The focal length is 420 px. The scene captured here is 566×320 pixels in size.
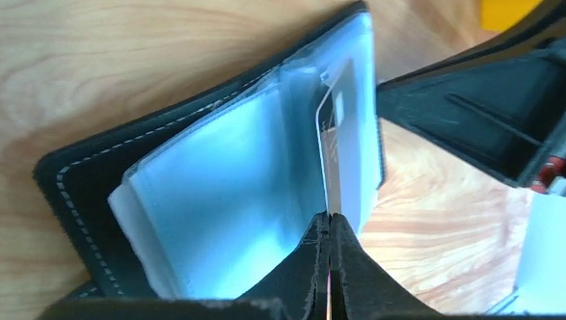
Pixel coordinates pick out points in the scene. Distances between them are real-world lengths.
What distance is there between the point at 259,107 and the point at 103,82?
0.048 metres

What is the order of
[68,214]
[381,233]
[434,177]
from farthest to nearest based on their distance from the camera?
1. [434,177]
2. [381,233]
3. [68,214]

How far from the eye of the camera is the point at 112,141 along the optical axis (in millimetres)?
116

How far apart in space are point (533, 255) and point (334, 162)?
69.2cm

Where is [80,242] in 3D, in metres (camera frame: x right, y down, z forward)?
(-0.052, 0.021, 0.113)

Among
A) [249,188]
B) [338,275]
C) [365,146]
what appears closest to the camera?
[338,275]

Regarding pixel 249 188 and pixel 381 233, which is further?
pixel 381 233

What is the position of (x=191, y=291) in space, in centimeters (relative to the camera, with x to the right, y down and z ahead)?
(-2.8, 4.1, 13.2)

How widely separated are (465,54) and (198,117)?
0.454ft

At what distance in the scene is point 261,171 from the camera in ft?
0.488

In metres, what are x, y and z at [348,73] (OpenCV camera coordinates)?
(0.027, -0.035, 0.170)

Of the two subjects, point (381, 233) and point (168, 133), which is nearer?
point (168, 133)

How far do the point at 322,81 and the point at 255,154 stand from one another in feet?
0.120

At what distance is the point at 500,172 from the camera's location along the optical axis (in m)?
0.187

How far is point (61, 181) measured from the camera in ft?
0.351

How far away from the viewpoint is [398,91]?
0.193 metres

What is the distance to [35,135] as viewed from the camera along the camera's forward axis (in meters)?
0.110

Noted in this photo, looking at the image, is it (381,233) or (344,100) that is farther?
(381,233)

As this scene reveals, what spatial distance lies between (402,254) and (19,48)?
0.838ft

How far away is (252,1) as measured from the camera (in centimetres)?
15.1

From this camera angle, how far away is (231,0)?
14.5 cm

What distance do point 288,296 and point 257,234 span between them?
7.8 cm

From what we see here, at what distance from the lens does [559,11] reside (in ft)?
0.589
